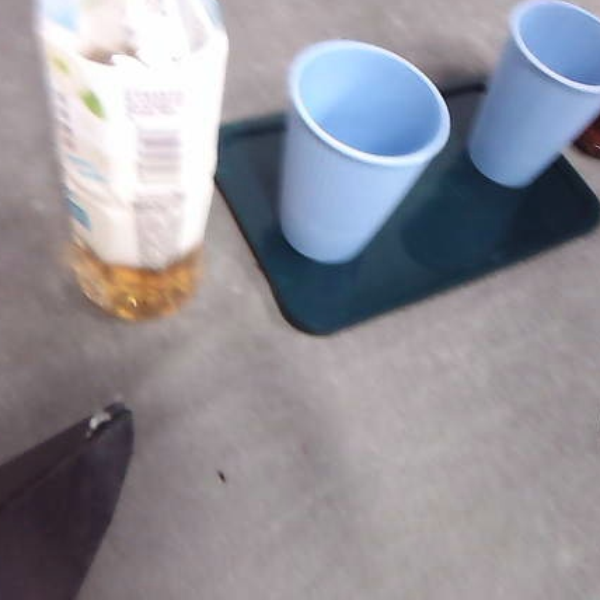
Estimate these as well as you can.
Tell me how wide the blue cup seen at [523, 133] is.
roughly 3.0 inches
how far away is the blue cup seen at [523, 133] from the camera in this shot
roughly 16.9 inches
